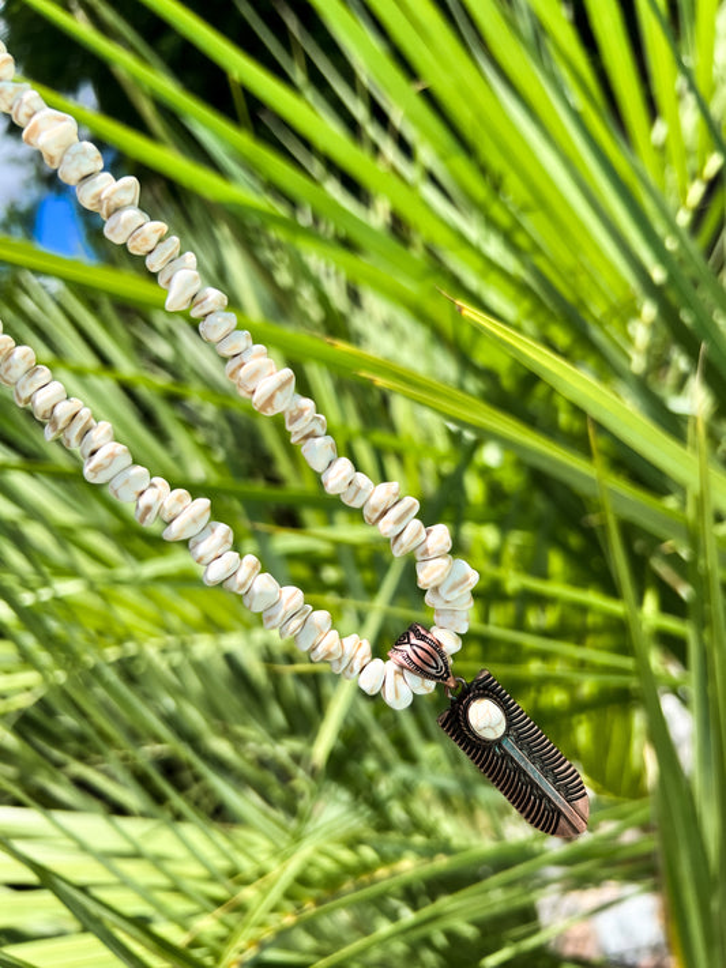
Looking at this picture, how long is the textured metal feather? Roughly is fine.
about 0.04 meters
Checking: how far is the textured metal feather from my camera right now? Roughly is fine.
about 0.33 meters
